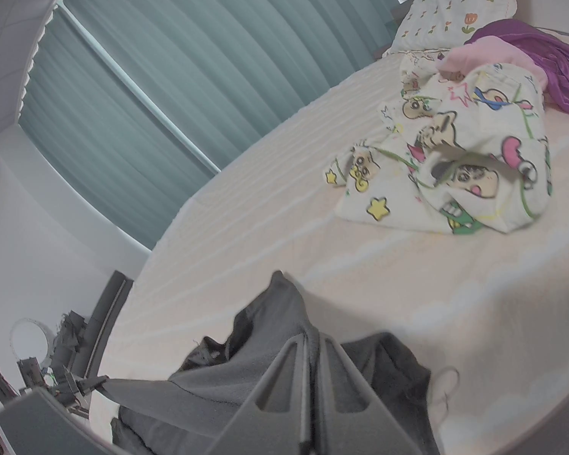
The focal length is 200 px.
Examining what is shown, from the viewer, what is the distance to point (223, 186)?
2.664 feet

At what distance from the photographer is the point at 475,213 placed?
0.338 feet

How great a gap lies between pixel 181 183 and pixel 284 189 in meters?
1.608

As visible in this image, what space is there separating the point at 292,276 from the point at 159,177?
73.67 inches

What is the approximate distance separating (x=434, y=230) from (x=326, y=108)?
0.649m

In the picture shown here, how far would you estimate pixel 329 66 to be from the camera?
1.052m

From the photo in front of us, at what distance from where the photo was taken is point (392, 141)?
192 mm

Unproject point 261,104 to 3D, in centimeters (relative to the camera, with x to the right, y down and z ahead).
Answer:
(-17.5, -84.5, 123.7)

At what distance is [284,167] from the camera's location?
466 millimetres

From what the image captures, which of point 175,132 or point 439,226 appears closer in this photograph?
point 439,226

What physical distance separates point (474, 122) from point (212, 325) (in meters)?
0.353

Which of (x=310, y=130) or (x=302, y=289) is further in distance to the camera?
(x=310, y=130)

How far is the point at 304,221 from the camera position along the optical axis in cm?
26.5

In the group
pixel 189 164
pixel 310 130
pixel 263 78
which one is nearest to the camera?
pixel 310 130

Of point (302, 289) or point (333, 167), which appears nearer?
point (302, 289)

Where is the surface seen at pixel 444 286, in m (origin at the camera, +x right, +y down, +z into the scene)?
(0.110, 0.040, 0.107)

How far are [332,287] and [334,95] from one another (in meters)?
0.838

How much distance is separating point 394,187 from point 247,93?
1.396 metres

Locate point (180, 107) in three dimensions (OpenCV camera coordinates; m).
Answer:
(-0.770, -0.870, 1.237)

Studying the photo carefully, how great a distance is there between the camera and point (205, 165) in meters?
1.547

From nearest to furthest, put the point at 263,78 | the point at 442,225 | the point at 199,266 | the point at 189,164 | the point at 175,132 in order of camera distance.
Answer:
the point at 442,225
the point at 199,266
the point at 263,78
the point at 175,132
the point at 189,164

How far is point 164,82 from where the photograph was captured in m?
1.107

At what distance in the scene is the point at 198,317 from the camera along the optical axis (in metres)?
0.290
